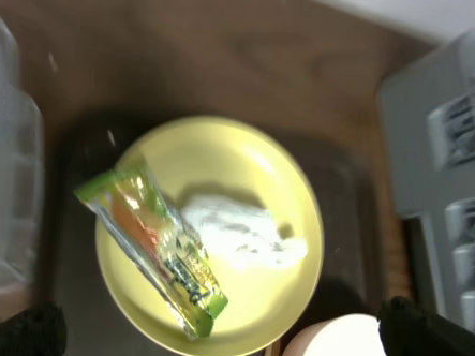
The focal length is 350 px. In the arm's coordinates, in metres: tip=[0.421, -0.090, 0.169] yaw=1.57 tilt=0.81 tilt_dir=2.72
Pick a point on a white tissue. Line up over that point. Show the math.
White tissue: pixel (235, 225)
Where the gripper would land: (125, 300)
Gap right in the image: about 0.074 m
Gap up in the image: about 0.054 m
Image right, in the arm's axes = (cos(yaw), sin(yaw)) = (cos(1.57), sin(1.57)) = (0.001, 1.000)
Image up, in the arm's axes = (-sin(yaw), cos(yaw)) = (-1.000, 0.001)
Move = gap right * image right + gap up * image up = 0.074 * (0.001, 1.000) + 0.054 * (-1.000, 0.001) = (-0.054, 0.074) m
Target = tip + move = (0.421, -0.090) + (-0.054, 0.074) = (0.367, -0.016) m
Distance to move = sqrt((-0.054)^2 + 0.074^2) = 0.092 m
Lined up to begin with (within 0.02 m)? 0.092 >= 0.02, so no
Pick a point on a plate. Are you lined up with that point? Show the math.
Plate: pixel (209, 156)
Where the gripper would land: (125, 300)
Gap right in the image: about 0.060 m
Gap up in the image: about 0.115 m
Image right, in the arm's axes = (cos(yaw), sin(yaw)) = (cos(1.57), sin(1.57)) = (0.001, 1.000)
Image up, in the arm's axes = (-sin(yaw), cos(yaw)) = (-1.000, 0.001)
Move = gap right * image right + gap up * image up = 0.060 * (0.001, 1.000) + 0.115 * (-1.000, 0.001) = (-0.115, 0.060) m
Target = tip + move = (0.421, -0.090) + (-0.115, 0.060) = (0.306, -0.030) m
Distance to move = sqrt((-0.115)^2 + 0.060^2) = 0.130 m
Lined up (within 0.02 m)? 0.130 >= 0.02, so no
